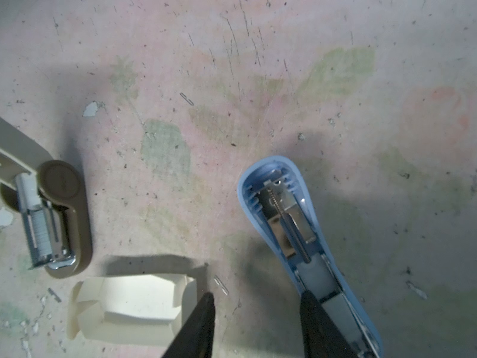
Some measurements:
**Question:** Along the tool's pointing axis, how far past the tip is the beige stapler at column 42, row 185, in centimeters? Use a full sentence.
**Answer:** The axial distance from the jaws to the beige stapler at column 42, row 185 is 4.0 centimeters.

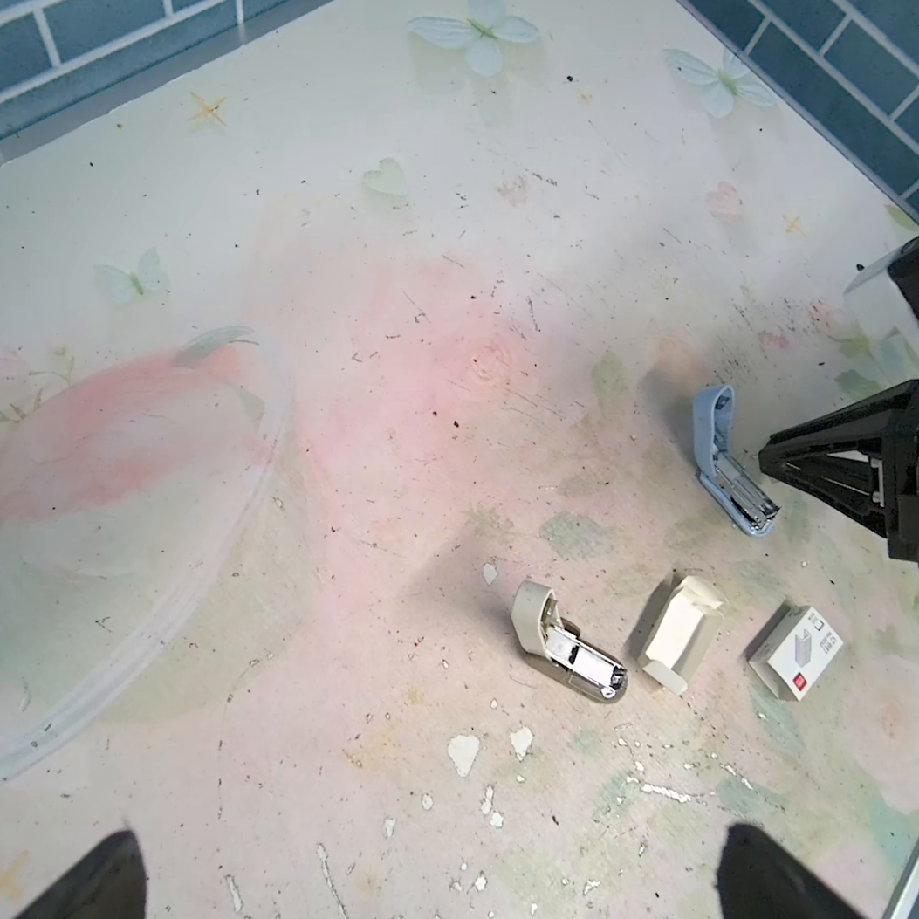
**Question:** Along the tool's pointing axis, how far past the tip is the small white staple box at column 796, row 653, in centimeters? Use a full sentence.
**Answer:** The axial distance from the jaws to the small white staple box at column 796, row 653 is 23.5 centimeters.

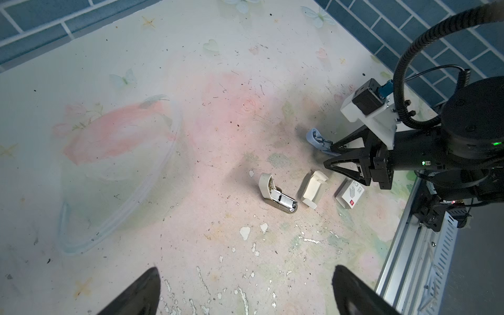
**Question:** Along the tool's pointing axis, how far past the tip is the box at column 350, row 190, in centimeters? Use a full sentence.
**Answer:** The axial distance from the jaws to the box at column 350, row 190 is 23.8 centimeters.

